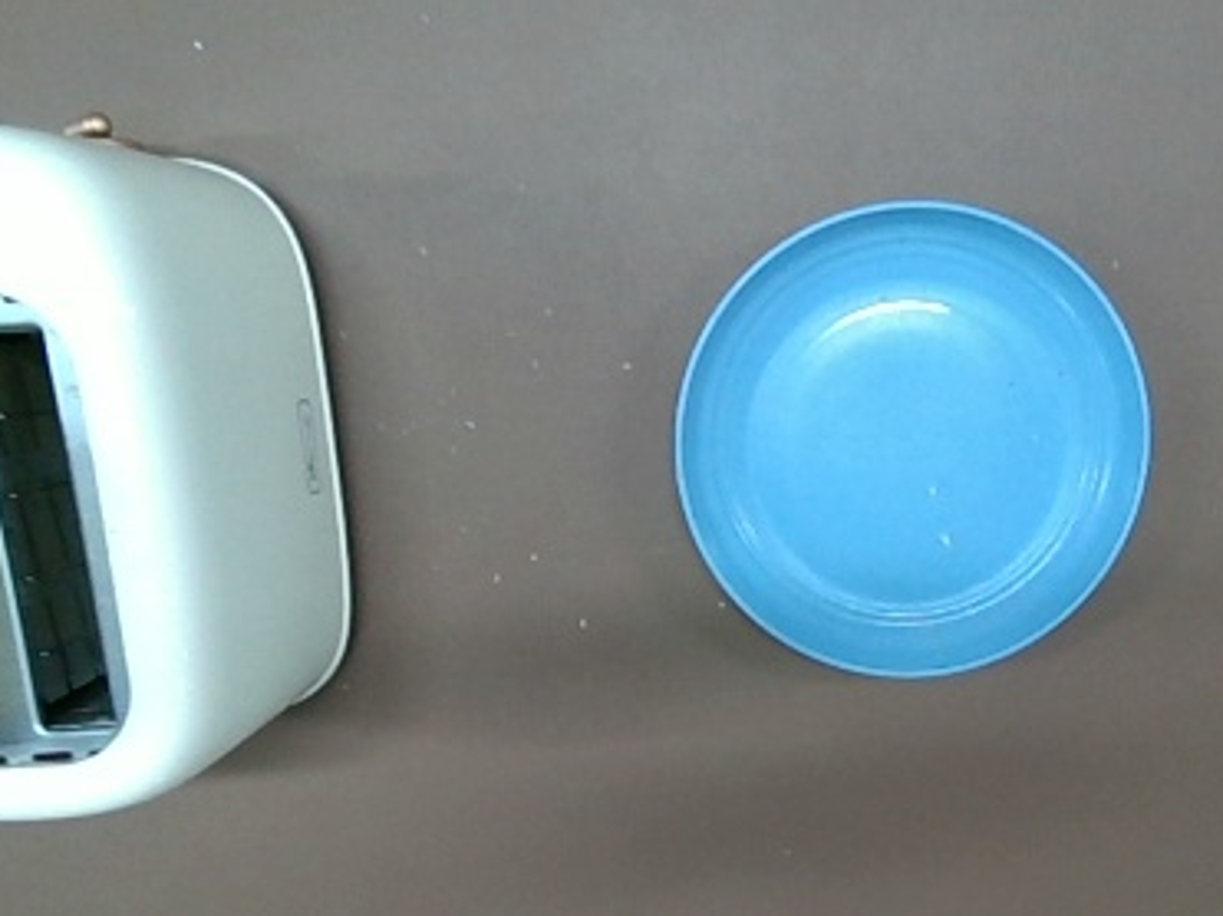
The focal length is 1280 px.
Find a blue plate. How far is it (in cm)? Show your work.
Location: (911, 436)
Edge pixels: (677, 439), (1148, 439)
Apparent span = 1148 - 677 = 471 px
Actual span ~ 19.8 cm
Depth = focal length * actual span / apparent span = 1280 * 19.8 / 471 = 53.8 cm
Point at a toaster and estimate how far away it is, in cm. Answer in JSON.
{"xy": [90, 298], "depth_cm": 38.4}
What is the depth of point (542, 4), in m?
0.515
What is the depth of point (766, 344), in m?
0.534
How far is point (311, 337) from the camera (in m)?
0.522
